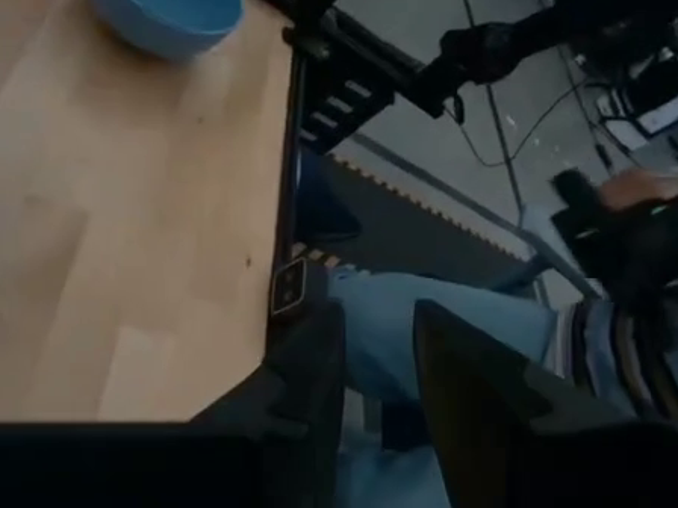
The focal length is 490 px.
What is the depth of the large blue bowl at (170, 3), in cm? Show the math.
True size: about 14.1 cm
Edge pixels: (99, 12), (241, 12)
Apparent size = 241 - 99 = 142 px
Distance = focal length * true size / apparent size = 490 * 14.1 / 142 = 48.7 cm
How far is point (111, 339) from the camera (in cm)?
34.8
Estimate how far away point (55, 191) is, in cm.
36.9
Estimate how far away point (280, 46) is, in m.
0.656
